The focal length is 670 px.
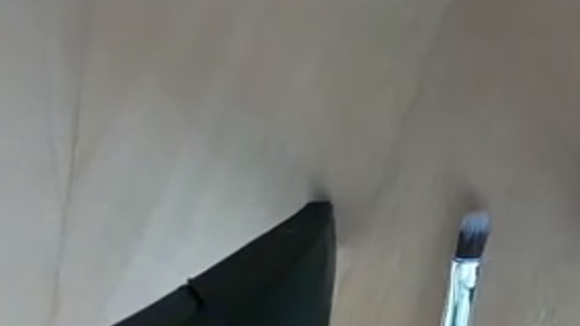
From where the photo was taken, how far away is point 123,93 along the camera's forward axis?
92mm

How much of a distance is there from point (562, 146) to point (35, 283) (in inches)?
3.17

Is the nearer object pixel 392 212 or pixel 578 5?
pixel 578 5

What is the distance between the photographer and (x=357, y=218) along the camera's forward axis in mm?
98

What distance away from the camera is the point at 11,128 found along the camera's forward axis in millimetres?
93

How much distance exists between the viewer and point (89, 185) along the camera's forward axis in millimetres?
96

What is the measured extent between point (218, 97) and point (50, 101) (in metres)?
0.021

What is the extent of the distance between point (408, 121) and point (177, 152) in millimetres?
31

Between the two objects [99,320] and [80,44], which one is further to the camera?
[99,320]

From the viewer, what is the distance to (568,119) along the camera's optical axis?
8.3 centimetres

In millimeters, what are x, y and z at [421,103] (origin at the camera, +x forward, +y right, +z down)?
(85, 17, -8)

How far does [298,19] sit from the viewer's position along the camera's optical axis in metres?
0.082

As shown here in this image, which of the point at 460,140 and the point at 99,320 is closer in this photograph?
the point at 460,140

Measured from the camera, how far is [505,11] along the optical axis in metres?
0.076

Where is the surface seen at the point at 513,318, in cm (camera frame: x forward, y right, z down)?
(10.4, 3.6, 2.5)

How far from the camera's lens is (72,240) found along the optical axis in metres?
0.103

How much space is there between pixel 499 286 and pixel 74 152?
0.064 m

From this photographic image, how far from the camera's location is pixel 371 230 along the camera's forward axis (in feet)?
0.324

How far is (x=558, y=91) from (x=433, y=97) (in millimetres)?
16

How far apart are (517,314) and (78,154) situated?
0.069 meters

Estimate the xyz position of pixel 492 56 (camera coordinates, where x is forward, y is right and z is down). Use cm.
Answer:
(8.0, 2.5, -1.3)
